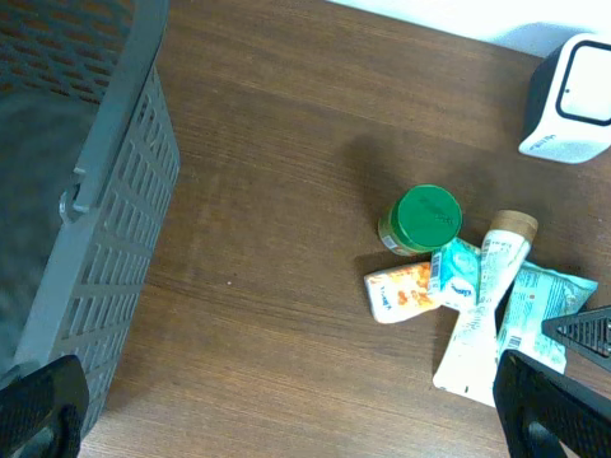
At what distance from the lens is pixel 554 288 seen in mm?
466

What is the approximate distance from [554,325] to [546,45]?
0.355 meters

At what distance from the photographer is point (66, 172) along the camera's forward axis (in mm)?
458

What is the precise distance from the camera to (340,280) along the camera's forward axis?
49.0cm

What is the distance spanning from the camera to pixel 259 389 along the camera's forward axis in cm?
46.2

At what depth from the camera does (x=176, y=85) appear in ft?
1.697

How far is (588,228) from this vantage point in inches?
20.53

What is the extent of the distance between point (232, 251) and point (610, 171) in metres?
0.492

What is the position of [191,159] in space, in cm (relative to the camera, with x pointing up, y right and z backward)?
(8.5, -14.0, -50.3)

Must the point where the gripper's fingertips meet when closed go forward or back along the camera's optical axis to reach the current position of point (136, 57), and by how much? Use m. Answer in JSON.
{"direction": "forward", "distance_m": 0.126}

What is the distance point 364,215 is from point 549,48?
33.0 centimetres

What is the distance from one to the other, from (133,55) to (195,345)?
0.335 meters

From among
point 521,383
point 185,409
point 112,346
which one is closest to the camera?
point 521,383

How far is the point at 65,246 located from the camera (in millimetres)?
209

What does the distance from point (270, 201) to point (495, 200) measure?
280 mm

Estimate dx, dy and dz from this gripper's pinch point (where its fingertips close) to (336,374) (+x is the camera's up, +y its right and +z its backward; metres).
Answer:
(-0.132, 0.039, -0.376)

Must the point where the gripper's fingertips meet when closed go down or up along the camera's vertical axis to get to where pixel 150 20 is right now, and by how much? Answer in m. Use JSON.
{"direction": "up", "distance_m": 0.149}

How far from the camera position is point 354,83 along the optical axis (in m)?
0.534

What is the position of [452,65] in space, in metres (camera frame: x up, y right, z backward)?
(0.215, 0.193, -0.547)

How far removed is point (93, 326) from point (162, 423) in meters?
0.203

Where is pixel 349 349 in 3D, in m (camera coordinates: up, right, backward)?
(-0.138, 0.050, -0.476)

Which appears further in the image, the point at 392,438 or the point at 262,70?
the point at 262,70

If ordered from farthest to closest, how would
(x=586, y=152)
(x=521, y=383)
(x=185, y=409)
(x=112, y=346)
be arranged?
(x=586, y=152) → (x=185, y=409) → (x=112, y=346) → (x=521, y=383)

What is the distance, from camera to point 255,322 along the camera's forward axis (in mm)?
474

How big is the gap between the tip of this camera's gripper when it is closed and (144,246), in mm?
349

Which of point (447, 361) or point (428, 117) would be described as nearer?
point (447, 361)

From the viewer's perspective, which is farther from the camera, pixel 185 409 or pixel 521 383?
pixel 185 409
